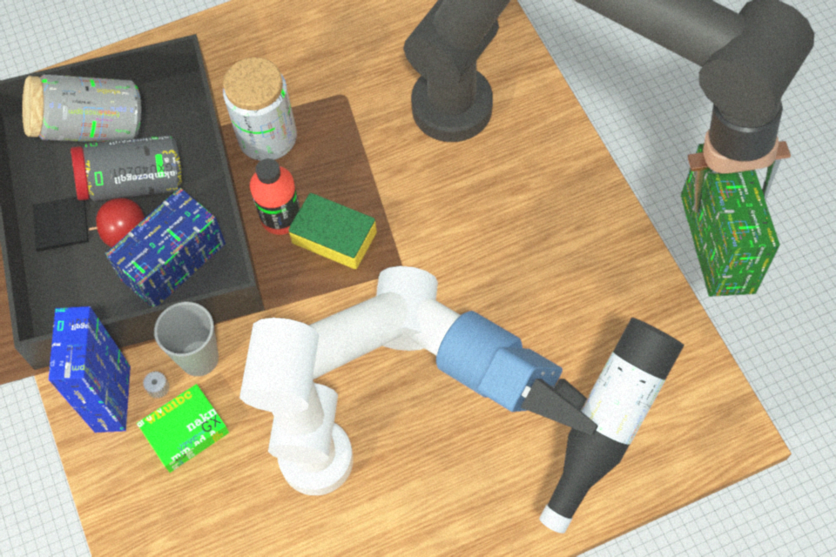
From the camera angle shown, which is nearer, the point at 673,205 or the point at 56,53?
the point at 673,205

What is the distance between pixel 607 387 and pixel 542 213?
0.43 meters

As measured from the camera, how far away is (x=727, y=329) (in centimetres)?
227.2

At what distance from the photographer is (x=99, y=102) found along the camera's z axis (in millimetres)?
1517

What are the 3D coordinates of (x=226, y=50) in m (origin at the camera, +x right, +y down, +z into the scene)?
(-0.276, -0.330, 1.714)

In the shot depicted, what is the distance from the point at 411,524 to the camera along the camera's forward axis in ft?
4.61

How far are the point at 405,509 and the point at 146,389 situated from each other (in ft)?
1.16

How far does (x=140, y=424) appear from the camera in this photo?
143.9cm

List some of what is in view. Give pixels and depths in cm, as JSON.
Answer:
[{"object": "bottle", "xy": [612, 415], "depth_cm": 119.0}]

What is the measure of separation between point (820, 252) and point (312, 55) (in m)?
1.17

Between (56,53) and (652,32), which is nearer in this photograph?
(652,32)

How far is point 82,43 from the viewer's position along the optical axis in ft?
8.58

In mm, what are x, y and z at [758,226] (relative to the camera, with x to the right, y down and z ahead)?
(402, -61, 1400)

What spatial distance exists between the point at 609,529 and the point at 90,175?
77.8cm

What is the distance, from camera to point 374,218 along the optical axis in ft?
5.06

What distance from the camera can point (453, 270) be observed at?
1548 millimetres

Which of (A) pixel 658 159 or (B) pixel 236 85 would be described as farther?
(A) pixel 658 159

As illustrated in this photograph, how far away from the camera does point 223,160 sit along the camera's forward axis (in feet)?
5.06
